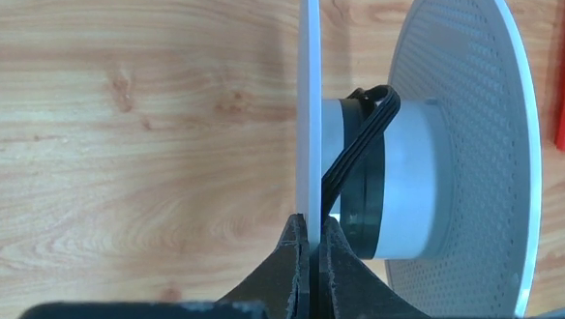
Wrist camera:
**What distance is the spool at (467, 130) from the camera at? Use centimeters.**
About 15.0 cm from the camera.

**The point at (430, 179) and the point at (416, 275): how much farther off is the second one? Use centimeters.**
The point at (416, 275) sits 2.7 cm further back.

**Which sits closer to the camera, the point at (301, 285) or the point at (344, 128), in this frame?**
The point at (301, 285) is closer to the camera.

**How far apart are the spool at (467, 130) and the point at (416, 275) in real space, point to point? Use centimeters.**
About 7.7 cm, straight-line.

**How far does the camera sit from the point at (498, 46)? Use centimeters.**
Looks like 13.3 cm.

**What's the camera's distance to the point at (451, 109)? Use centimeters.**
Around 16.4 cm.

